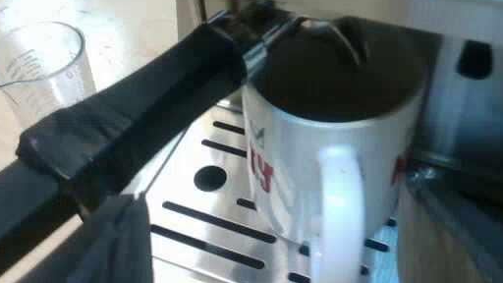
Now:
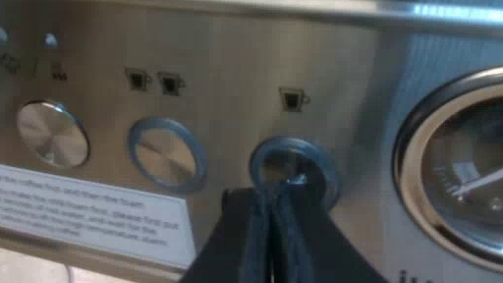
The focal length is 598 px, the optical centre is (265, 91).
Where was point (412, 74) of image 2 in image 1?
out of view
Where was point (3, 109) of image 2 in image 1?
out of view
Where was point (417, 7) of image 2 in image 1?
out of view
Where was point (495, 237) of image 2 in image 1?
out of view
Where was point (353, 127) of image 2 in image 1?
out of view
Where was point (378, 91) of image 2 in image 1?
out of view
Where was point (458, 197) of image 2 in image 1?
out of view
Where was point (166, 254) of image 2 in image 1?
out of view
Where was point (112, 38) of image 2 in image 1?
out of view
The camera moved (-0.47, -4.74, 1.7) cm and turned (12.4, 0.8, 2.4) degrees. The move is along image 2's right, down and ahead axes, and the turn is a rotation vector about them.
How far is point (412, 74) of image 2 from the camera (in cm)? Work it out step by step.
Match in image 1: out of view, so can't triangulate
Depth by eye ≈ 10.6 cm
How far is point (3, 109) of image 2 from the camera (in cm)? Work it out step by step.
Match in image 1: out of view, so can't triangulate
Depth by eye ≈ 14.6 cm
